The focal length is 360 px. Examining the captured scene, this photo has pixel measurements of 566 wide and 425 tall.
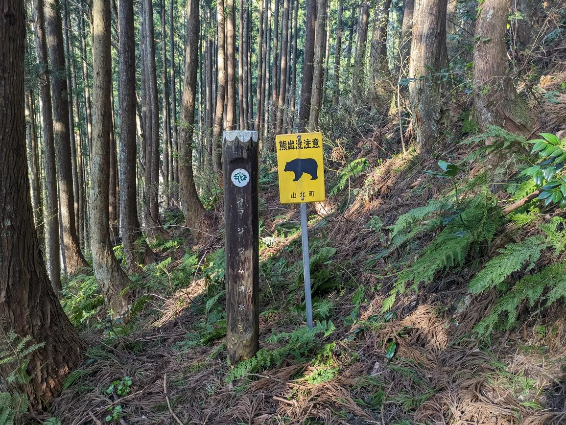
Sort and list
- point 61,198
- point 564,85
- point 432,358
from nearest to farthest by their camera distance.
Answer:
point 432,358
point 564,85
point 61,198

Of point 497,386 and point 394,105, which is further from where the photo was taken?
point 394,105

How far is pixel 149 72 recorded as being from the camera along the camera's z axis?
10.8 metres

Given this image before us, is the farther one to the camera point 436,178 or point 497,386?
point 436,178

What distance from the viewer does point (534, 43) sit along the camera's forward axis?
5.21m

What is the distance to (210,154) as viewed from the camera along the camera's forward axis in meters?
10.2

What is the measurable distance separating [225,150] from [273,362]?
77.8 inches

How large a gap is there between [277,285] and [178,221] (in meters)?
6.74

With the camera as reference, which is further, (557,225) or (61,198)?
(61,198)

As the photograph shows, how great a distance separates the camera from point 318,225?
6398mm

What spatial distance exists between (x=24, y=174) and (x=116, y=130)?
19.1m

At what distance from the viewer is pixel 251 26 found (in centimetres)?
2770

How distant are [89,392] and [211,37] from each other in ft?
59.7

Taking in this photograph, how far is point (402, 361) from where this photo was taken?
3.00 meters

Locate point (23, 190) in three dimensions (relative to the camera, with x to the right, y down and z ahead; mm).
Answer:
(-2426, -204, 3348)

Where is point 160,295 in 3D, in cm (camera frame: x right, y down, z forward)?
(-211, 143, 615)

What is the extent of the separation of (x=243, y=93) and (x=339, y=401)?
19.4m

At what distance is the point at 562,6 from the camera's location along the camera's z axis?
242 inches

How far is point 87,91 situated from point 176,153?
11.3 m

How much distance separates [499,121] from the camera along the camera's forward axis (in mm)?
4215

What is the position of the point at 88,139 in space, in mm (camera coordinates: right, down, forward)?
(-9318, -3481, 17125)

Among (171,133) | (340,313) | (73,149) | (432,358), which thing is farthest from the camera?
(171,133)

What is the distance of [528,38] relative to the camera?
641 cm
